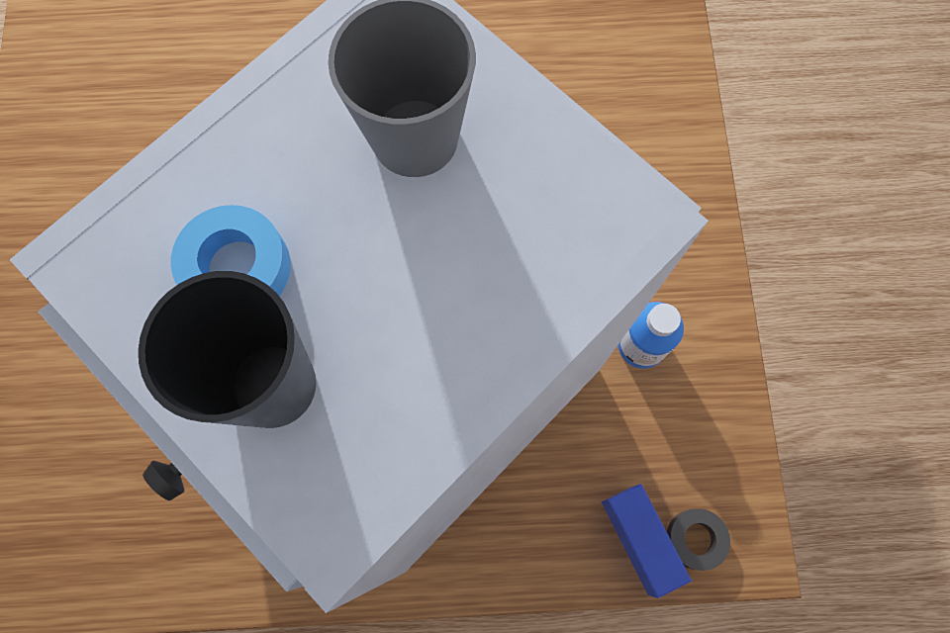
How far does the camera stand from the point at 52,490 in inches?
31.73

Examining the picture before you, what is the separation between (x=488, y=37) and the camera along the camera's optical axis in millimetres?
473

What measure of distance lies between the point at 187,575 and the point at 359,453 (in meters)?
0.486

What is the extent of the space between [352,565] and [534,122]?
271 millimetres

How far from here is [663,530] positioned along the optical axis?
2.441 feet

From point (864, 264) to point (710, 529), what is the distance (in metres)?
0.999

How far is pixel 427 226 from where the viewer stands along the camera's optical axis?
438 mm

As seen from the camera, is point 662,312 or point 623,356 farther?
point 623,356

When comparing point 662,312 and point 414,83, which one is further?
point 662,312

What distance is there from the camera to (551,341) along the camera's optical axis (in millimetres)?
418

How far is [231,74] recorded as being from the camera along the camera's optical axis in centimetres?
94.4

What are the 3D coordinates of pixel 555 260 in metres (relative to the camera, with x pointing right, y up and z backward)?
(0.046, 0.032, -0.432)

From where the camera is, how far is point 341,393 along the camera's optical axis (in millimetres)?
411

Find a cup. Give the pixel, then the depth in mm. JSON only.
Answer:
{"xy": [405, 80], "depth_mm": 439}

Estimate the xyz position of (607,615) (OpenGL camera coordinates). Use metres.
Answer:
(0.238, -0.538, -1.367)

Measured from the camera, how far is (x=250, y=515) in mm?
394

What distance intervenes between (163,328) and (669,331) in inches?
20.34

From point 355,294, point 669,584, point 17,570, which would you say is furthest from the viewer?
point 17,570
